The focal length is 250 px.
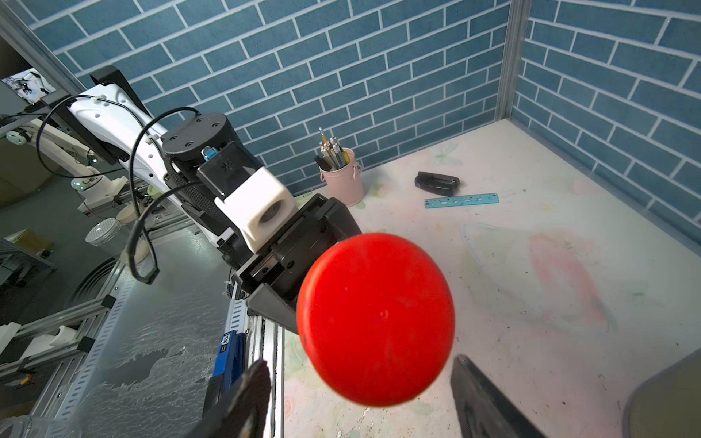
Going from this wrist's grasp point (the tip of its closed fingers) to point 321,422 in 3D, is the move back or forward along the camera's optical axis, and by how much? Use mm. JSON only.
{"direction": "forward", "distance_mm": 291}

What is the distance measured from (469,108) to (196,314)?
89.9cm

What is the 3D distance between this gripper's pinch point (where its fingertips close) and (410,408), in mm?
348

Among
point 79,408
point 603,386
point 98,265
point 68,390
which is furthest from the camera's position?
point 98,265

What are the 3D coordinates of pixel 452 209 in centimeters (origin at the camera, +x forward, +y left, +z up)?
(57.8, -23.3, 3.9)

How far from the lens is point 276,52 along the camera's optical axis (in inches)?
22.34

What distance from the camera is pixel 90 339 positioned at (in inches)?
23.73

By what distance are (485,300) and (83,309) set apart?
3.234 feet

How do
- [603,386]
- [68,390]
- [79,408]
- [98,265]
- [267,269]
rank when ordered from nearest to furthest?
[267,269], [603,386], [79,408], [68,390], [98,265]

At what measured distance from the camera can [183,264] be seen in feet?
2.283

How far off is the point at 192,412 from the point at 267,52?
700 mm

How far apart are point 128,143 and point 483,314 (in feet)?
1.858

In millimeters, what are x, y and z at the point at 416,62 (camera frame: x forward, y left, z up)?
(632, -161, 394)

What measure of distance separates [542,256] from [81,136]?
0.746m

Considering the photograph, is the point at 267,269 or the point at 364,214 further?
the point at 364,214

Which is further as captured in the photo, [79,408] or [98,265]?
[98,265]

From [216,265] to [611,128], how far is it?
36.84 inches

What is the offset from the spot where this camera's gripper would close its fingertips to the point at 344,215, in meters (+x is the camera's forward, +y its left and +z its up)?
(0.120, 0.009, 0.060)

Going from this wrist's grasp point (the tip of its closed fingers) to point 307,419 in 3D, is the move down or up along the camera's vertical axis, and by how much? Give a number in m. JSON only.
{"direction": "down", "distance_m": 0.236}

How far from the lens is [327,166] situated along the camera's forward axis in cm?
60.9

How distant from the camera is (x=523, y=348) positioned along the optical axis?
37.9cm

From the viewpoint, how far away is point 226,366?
16.84 inches

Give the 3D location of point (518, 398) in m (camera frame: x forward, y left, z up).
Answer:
(0.345, -0.231, -0.223)

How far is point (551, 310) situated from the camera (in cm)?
40.2

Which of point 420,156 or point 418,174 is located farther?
point 420,156

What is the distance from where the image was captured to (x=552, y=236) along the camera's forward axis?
0.477 metres

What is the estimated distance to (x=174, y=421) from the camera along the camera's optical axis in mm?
440
